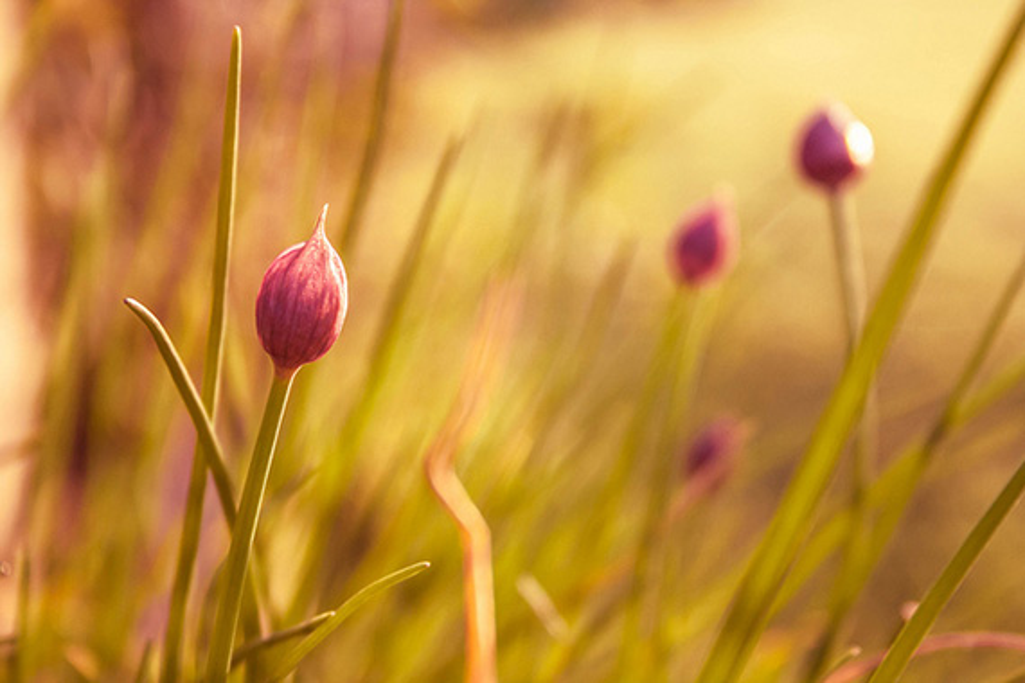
How far into the scene is the thin green leaf located at (x=191, y=407), counting from the camera?
191 mm.
